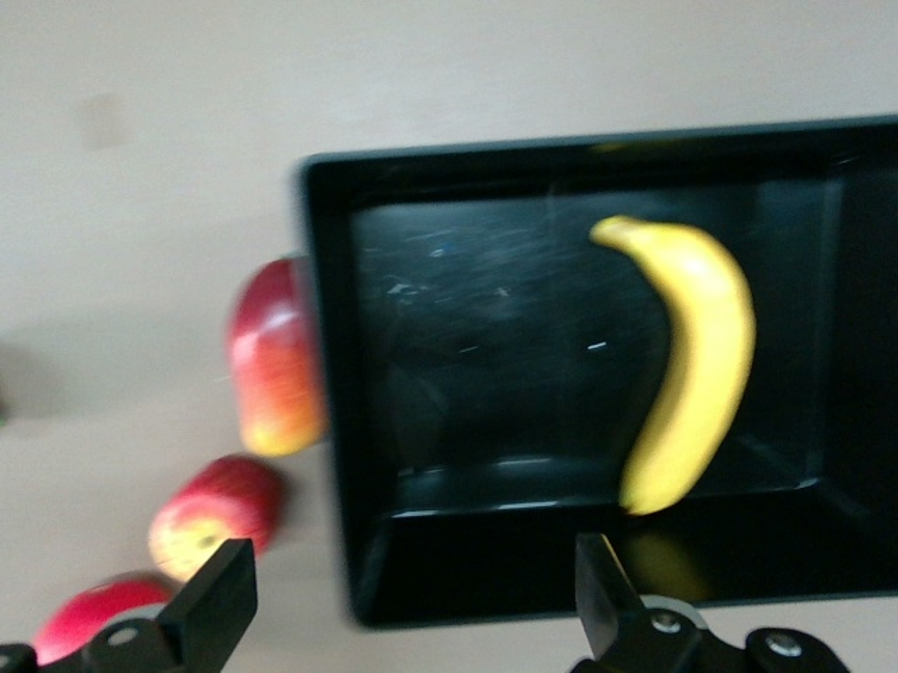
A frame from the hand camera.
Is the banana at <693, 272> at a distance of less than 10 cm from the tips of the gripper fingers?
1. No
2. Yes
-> 1
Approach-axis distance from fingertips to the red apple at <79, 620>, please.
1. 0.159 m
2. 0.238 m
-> 1
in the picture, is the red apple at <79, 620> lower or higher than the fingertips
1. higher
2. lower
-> 2
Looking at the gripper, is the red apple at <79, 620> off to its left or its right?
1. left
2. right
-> 1
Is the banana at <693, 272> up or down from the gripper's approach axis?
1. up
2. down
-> 1
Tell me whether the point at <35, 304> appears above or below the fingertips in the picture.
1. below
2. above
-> 2
